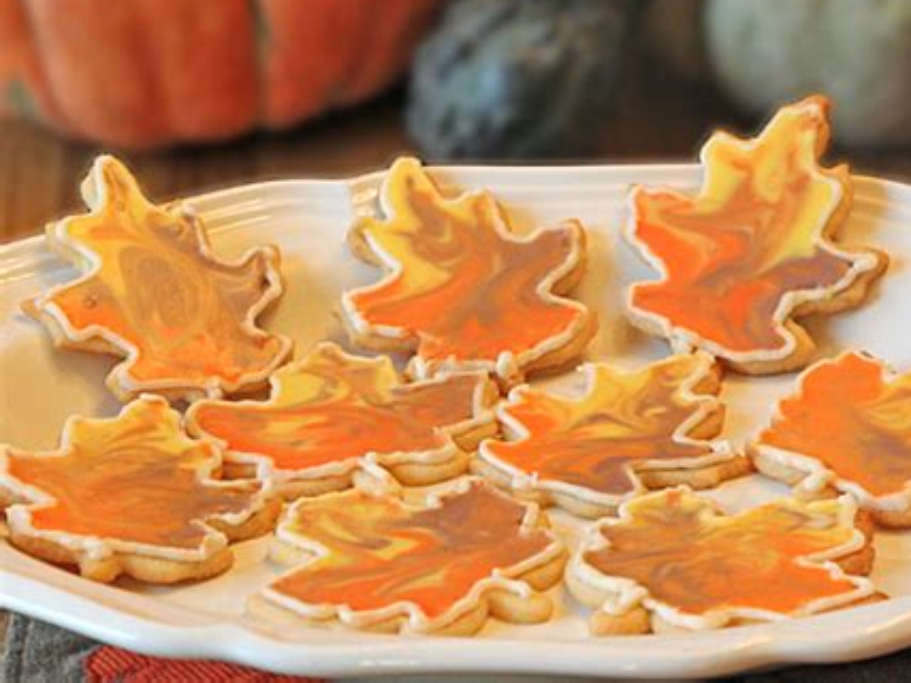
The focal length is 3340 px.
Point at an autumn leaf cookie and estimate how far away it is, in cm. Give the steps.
Pixel: (720, 562)
Opposite edges: (566, 575), (873, 551)
Span in pixels = √((873 − 566)² + (575 − 551)²) = 308 px
True span ≈ 7.8 cm
Distance from the camera = focal length × true span / span in pixels = 3340 × 7.8 / 308 = 84.6 cm
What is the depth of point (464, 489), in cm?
87.2
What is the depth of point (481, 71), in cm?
143.9
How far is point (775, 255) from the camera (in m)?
0.966
